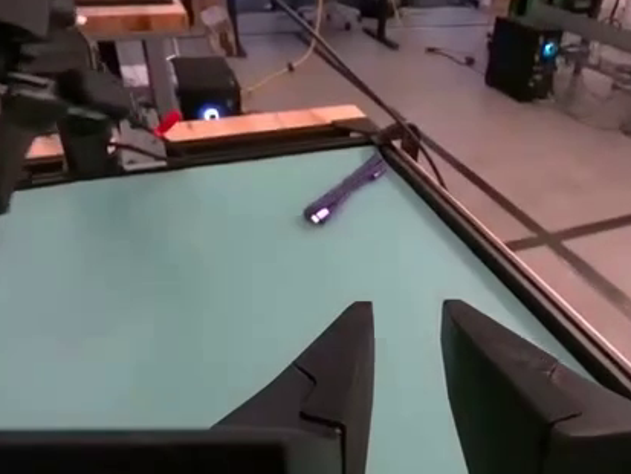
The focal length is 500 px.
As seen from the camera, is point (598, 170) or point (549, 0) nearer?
point (598, 170)

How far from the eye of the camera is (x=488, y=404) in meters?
0.075

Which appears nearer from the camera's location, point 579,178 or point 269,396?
point 269,396

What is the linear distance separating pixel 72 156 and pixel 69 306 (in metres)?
0.235

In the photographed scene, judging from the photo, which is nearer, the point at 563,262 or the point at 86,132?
the point at 86,132

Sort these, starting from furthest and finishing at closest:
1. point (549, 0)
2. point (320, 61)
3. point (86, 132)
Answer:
point (320, 61)
point (549, 0)
point (86, 132)

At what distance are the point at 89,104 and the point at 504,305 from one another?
369mm

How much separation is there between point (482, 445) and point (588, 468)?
0.107 feet

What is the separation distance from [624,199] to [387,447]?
2244 millimetres

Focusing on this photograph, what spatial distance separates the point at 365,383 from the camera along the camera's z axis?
7.9cm

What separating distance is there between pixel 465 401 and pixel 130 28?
64.87 inches

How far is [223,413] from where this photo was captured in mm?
354

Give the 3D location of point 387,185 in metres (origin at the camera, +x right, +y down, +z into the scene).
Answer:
(0.092, -0.065, 0.622)

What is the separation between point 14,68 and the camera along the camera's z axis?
33.1cm

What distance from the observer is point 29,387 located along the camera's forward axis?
379 mm

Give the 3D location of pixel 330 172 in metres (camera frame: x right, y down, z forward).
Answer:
(0.022, -0.085, 0.650)

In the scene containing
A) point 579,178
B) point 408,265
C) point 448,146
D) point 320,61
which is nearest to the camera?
point 408,265

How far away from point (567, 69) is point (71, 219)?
3729 millimetres

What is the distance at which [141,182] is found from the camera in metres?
0.628

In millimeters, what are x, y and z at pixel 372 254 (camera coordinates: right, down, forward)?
(59, 18, 503)

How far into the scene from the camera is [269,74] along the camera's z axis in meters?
3.542

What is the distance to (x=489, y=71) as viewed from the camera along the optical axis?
350.7 cm

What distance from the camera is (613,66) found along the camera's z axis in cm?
322.0
